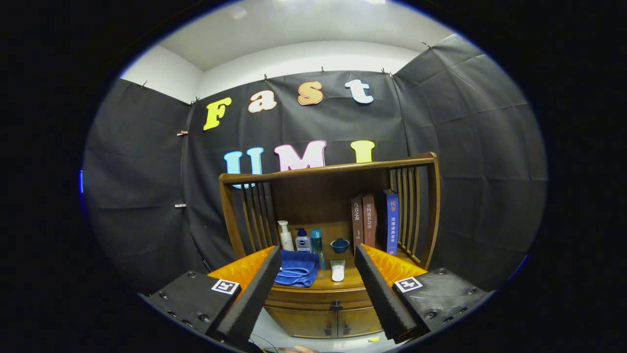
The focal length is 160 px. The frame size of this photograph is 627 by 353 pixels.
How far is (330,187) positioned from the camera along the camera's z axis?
689 mm

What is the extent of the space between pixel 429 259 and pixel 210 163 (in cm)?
138.9

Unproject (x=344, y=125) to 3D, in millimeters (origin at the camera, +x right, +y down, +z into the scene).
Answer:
(196, -474, 1080)

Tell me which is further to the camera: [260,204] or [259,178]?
[260,204]

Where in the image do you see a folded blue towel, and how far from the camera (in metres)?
[297,268], 0.411 metres

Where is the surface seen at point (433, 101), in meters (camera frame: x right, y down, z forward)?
(0.826, -0.669, 0.765)

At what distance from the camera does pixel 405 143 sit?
1.07 m

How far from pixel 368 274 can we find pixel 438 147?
1089 millimetres

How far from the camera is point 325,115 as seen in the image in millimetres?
1088

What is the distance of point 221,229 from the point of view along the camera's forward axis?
3.387 ft

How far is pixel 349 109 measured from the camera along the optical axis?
1.09 metres

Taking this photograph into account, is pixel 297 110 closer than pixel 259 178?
No

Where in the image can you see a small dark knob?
(336,305)

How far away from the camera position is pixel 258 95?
1100mm

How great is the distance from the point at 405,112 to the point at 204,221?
6.325 ft

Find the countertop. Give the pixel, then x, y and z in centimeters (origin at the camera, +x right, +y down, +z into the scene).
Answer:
(353,282), at (10.7, 33.9, 38.0)

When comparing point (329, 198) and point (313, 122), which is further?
point (313, 122)

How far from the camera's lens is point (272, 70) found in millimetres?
1169

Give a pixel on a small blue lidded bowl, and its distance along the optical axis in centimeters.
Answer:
(340, 244), 57.8 centimeters

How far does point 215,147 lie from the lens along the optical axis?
103.8cm

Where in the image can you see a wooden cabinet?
(318,314)

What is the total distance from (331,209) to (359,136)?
27.14 inches
